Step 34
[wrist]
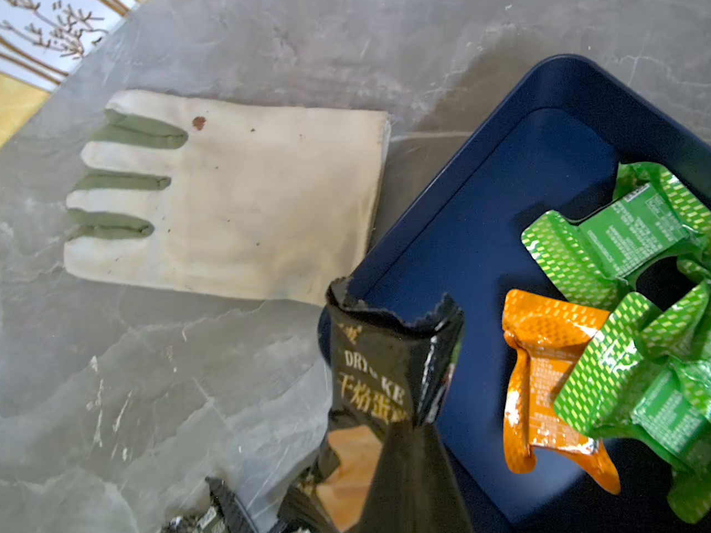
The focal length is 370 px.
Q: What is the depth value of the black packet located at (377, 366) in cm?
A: About 10.0 centimeters from the camera.
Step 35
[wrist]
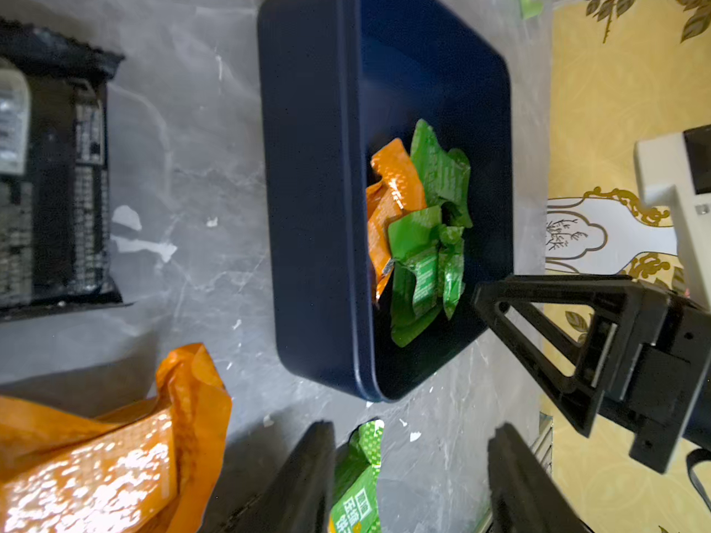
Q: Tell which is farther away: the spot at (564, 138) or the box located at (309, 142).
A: I think the spot at (564, 138).
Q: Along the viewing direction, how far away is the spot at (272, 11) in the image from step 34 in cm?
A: Depth: 28.5 centimeters.
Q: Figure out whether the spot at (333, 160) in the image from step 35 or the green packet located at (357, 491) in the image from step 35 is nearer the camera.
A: It's the spot at (333, 160) in the image from step 35.
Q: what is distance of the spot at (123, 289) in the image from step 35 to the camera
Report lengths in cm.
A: About 14.5 centimeters from the camera.
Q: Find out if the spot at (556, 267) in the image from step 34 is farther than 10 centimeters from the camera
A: yes
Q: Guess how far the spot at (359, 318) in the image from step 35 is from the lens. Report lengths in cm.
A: Close to 15.8 centimeters.
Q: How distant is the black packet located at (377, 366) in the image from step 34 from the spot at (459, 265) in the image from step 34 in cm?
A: About 13.6 centimeters.
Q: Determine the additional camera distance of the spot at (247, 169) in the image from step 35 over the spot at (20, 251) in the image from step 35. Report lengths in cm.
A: I'd say 6.4 centimeters.
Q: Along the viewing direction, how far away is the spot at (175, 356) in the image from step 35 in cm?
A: It's about 14.5 centimeters away.
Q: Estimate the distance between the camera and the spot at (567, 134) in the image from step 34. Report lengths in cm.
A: Maybe 20.0 centimeters.
